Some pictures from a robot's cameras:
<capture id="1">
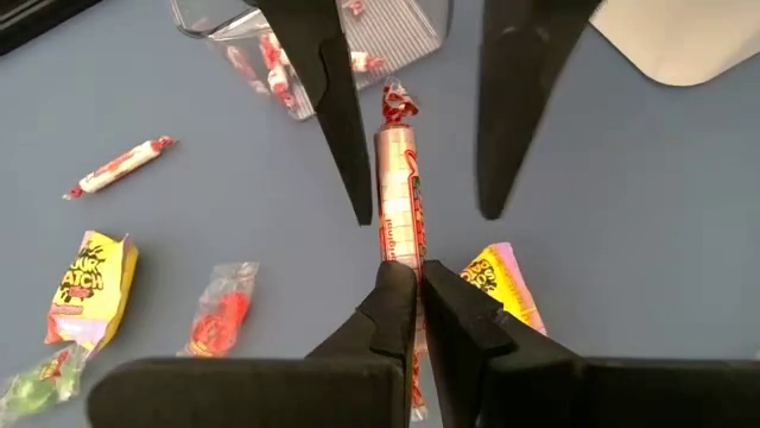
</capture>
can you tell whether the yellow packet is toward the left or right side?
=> Left
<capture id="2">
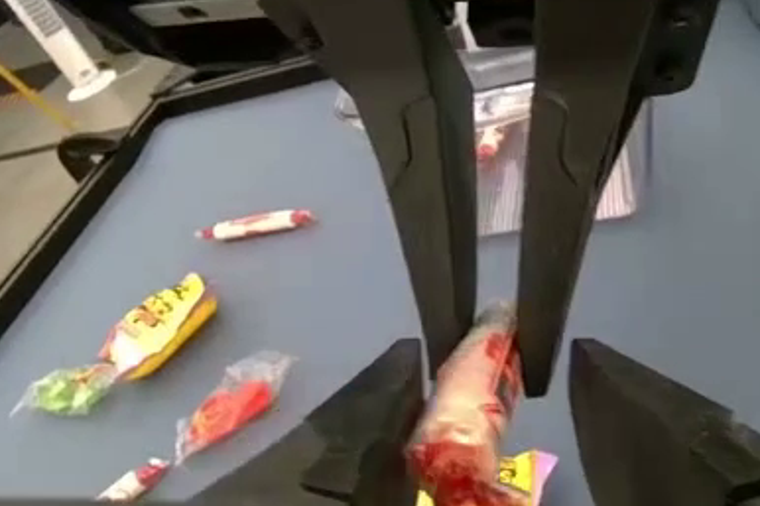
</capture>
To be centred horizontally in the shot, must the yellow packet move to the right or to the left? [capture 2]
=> Right
